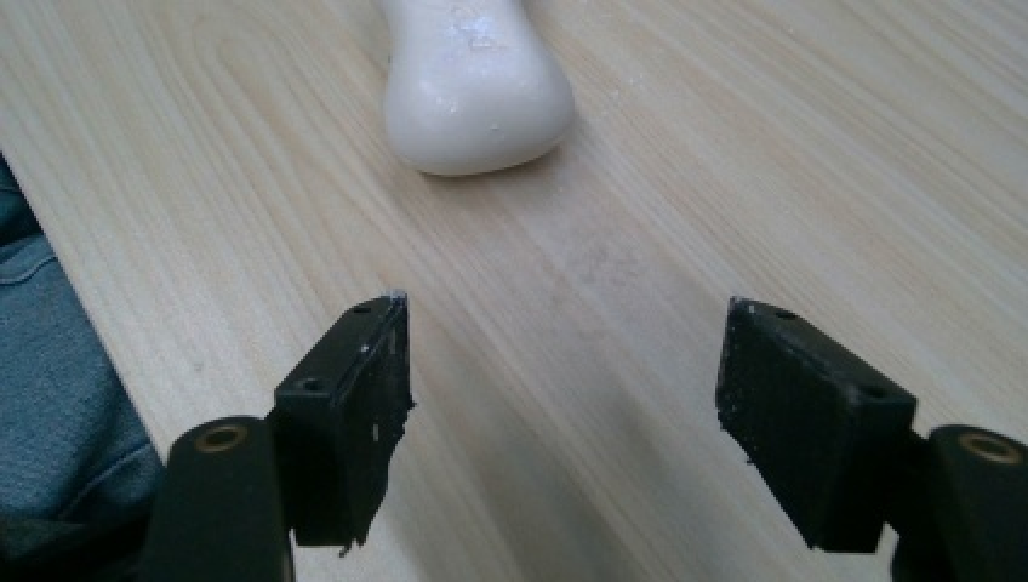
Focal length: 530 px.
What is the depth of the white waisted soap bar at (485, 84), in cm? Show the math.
Physical size ≈ 4.7 cm
Edges: (388, 89), (567, 80)
Size in the image = √((567 - 388)² + (89 - 80)²) = 179 px
Distance = focal length · physical size / size in the image = 530 · 4.7 / 179 = 13.9 cm
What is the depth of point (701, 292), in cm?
14.4
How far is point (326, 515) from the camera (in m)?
0.068
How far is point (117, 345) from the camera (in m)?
0.136
